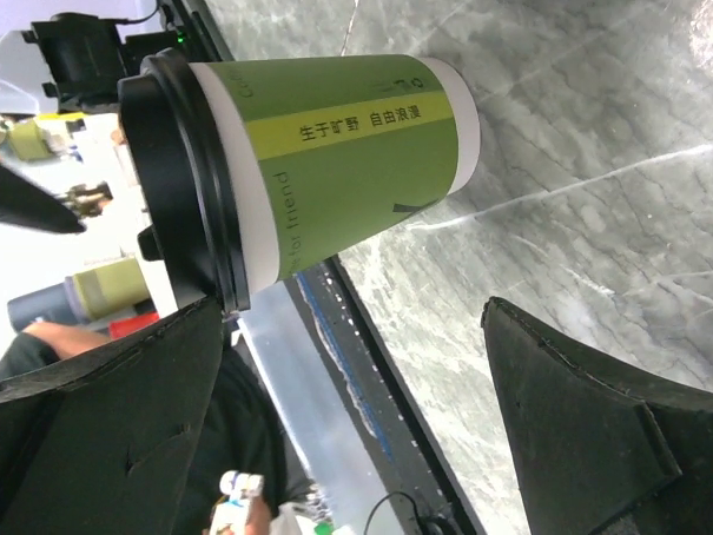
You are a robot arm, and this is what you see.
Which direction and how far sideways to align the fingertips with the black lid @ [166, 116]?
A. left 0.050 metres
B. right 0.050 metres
A

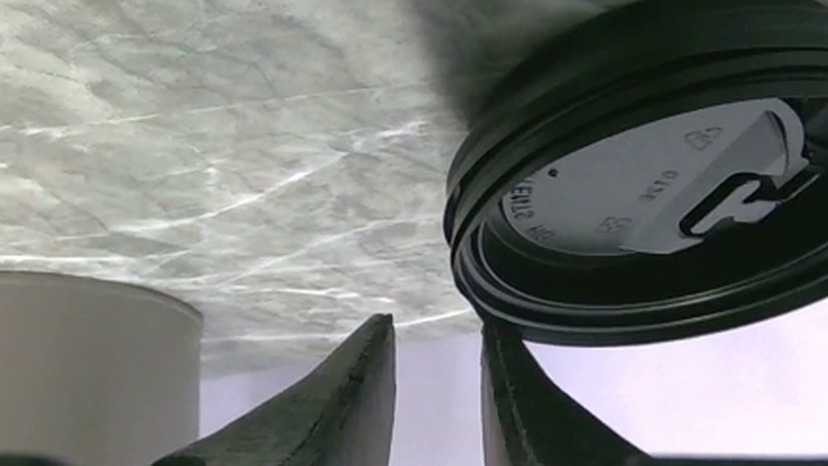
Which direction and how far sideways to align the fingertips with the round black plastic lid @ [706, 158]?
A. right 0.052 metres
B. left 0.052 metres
A

